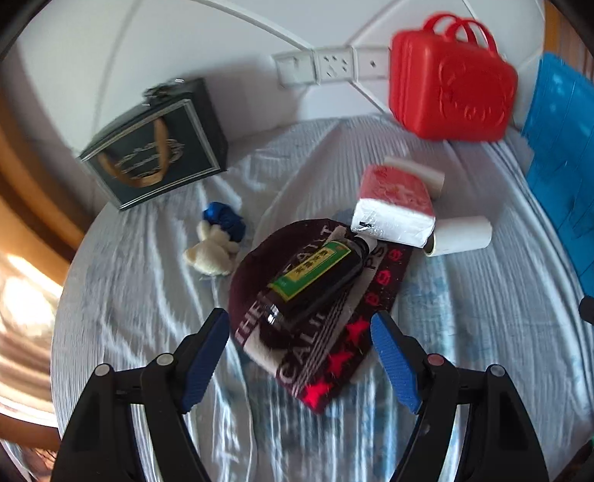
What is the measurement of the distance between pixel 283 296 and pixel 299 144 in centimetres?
32.4

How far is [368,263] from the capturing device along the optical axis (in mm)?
250

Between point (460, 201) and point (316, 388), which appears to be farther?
point (460, 201)

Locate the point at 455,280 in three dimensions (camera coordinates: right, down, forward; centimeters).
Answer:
(19.1, 4.5, 23.4)

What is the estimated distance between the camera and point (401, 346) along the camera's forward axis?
0.08m

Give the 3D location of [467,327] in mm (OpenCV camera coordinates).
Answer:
(192, 96, 200)

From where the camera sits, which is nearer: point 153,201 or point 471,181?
point 471,181

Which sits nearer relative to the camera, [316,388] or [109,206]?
[316,388]

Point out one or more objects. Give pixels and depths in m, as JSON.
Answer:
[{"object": "plush toy", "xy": [212, 246], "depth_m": 0.271}, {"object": "tissue pack", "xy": [394, 210], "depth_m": 0.214}, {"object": "white roll", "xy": [459, 235], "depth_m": 0.228}, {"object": "dark gift box", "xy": [157, 152], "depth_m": 0.335}, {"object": "knit hat", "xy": [317, 321], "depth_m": 0.220}, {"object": "dark bottle", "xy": [317, 275], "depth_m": 0.209}]

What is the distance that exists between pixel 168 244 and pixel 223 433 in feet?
0.93

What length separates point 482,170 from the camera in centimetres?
32.8

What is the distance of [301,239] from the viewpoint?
0.911 ft

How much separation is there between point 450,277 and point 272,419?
10.07 inches

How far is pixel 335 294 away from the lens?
0.22 meters

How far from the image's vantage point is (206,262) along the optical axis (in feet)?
0.87

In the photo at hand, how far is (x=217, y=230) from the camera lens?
11.27 inches

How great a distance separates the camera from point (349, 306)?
0.741 feet

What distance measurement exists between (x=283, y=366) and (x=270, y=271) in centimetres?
10.2
